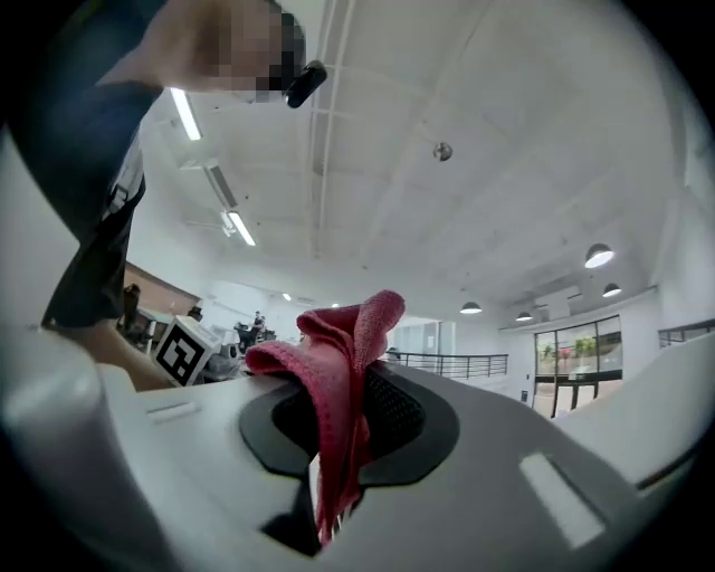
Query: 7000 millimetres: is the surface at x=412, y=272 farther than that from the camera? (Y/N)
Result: N
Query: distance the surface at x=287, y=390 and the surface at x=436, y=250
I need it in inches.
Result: 163.3 inches
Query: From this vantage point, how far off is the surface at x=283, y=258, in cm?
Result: 433.3 centimetres
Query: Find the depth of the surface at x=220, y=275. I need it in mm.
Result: 3899 millimetres
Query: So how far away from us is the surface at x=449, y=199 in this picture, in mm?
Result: 2490 millimetres
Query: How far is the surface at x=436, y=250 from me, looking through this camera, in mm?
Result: 3679 millimetres
